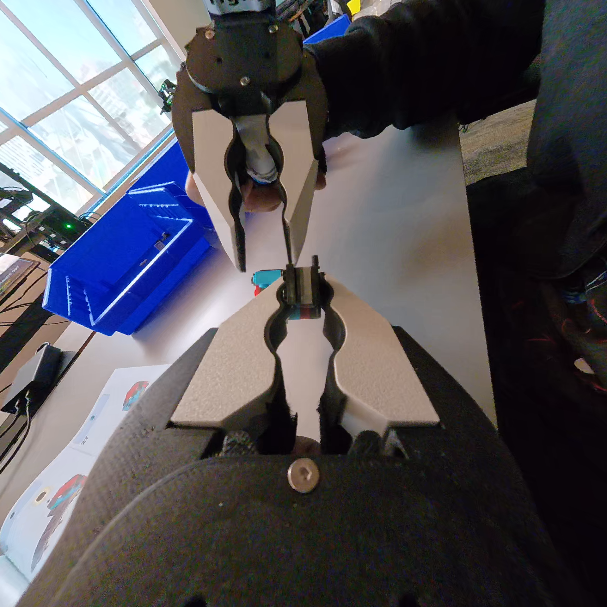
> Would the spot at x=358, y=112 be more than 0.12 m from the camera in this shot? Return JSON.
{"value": true}
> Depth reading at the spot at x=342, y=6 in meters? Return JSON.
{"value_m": 1.145}
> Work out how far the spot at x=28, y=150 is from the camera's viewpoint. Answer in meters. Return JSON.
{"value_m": 2.086}
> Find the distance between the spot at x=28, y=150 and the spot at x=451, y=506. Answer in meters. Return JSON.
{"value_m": 3.318}
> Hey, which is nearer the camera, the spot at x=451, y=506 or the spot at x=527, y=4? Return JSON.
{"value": "spot at x=451, y=506"}
